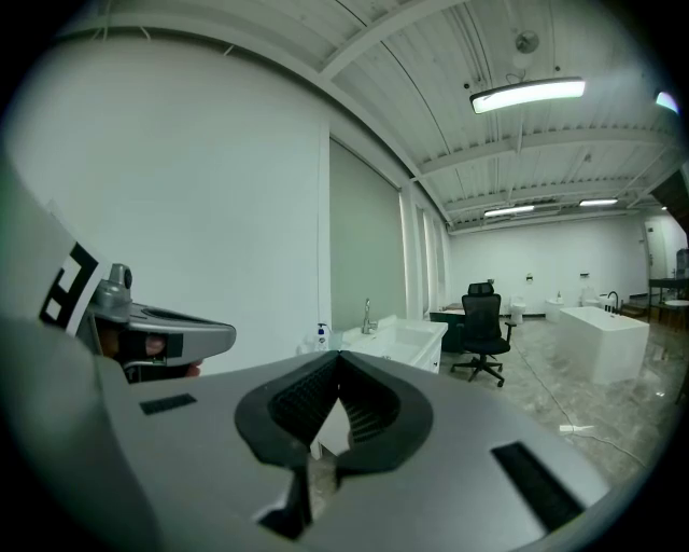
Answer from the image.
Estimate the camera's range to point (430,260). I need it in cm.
281.6 cm
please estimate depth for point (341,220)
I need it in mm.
1327 mm
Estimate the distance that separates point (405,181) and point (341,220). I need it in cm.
152.6 cm
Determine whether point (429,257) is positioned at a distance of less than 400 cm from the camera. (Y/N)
Y
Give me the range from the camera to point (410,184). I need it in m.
2.183 m
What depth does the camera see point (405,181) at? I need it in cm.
213.1 cm
